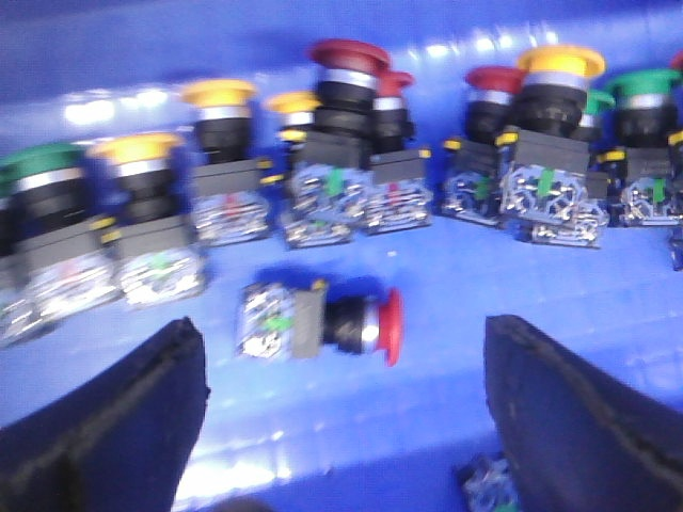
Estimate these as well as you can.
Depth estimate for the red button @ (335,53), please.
21.8 centimeters
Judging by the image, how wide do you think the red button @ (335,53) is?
1.1 centimeters
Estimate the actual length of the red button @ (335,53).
3.4 centimeters
